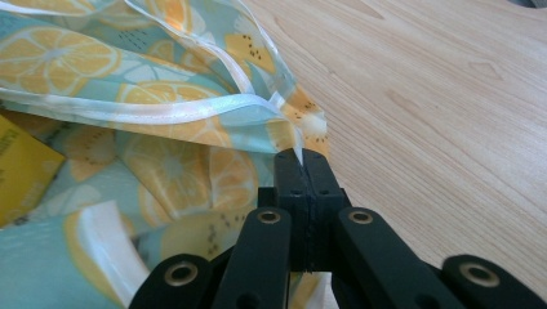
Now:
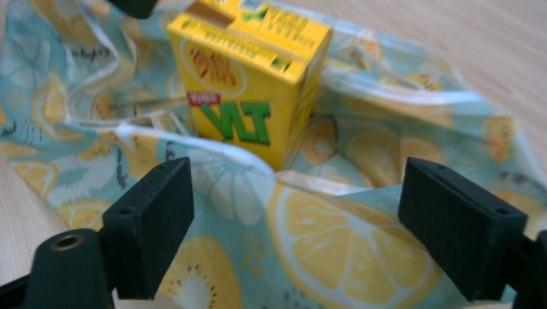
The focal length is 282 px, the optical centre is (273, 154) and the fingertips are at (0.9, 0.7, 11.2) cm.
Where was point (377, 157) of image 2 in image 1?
[162, 167]
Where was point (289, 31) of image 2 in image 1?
out of view
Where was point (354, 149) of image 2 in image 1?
[133, 155]
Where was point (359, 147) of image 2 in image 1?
[140, 151]
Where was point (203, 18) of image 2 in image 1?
out of view
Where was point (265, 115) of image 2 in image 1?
out of view
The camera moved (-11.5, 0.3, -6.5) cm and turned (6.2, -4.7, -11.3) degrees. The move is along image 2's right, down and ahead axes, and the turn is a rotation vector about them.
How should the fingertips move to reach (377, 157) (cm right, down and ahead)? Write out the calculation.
In image 1: (162, 167)
Lens distortion: small
With the camera's turn undone = (162, 167) rotated by (-6.2, 4.7, 11.3) degrees = (184, 177)
Disparity in x = 184 − 377 = -193 px
Pixels from centre = 184 − 273 = -89 px
Depth = (focal length × move right − pixels from centre × move ahead) ÷ disparity = (282 × (-11.5) − (-89) × (-6.5)) ÷ (-193) = (-3243 − 578.5) ÷ (-193) = -3821.5 ÷ (-193) = 19.8 cm
Right of the camera = (x − centre x) × depth ÷ focal length = (377 − 273) × 19.8 ÷ 282 = 7.3 cm
Down from the camera = (y − centre y) × depth ÷ focal length = (157 − 154) × 19.8 ÷ 282 = 0.2 cm
Offset = (right, down, depth) − fingertips = (7.3, 0.2, 19.8) − (0.9, 0.7, 11.2) = (6.4, -0.5, 8.6) cm
Would closing now pinch that exact spot? no
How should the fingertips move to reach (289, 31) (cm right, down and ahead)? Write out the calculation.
In image 1: out of view, so can't triangulate
Estimated depth ≈ 12.0 cm
Right of the camera = (x − centre x) × depth ÷ focal length = (289 − 273) × 12.0 ÷ 282 = 0.7 cm
Down from the camera = (y − centre y) × depth ÷ focal length = (31 − 154) × 12.0 ÷ 282 = -5.2 cm
Offset = (right, down, depth) − fingertips = (0.7, -5.2, 12.0) − (0.9, 0.7, 11.2) = (-0.2, -5.9, 0.8) cm
Would closing now pinch that exact spot? no
